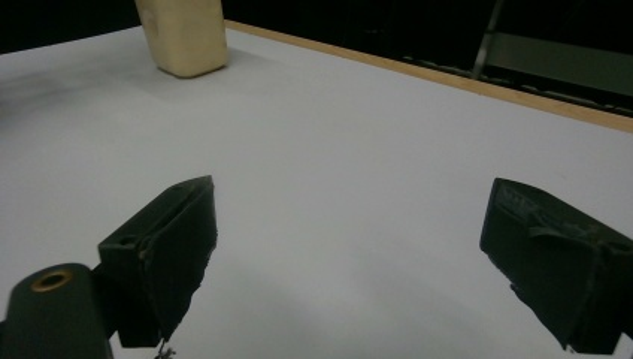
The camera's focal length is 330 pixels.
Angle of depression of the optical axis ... 40°
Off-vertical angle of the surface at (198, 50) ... 1°
